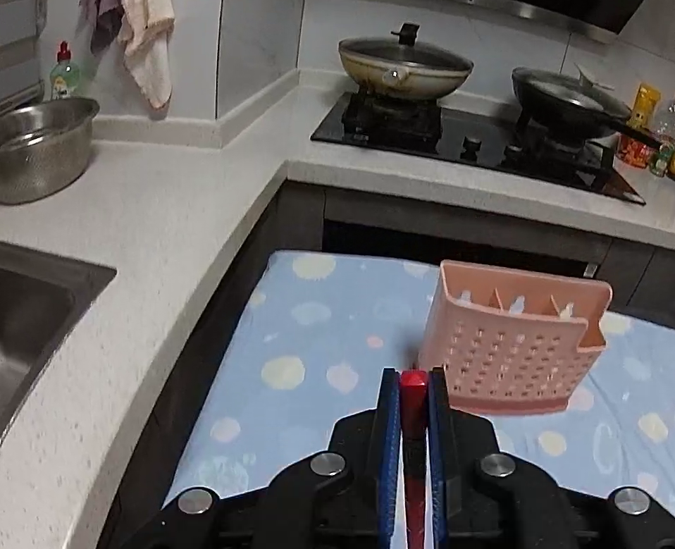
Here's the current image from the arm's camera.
- Quick one: depth of pixel <177, 108>?
[1] 29.5in
[2] 62.2in
[3] 14.0in
- [1]
- depth from camera for pixel <569, 157>
[1] 120.2in
[2] 36.0in
[3] 65.8in
- [2]
- camera-to-pixel <87, 242> minus camera-to-pixel <324, 469>?
[1] 17.3in
[2] 10.5in
- [1]
- i need the depth for pixel <179, 94>
[1] 45.4in
[2] 18.4in
[3] 28.9in
[4] 71.3in
- [3]
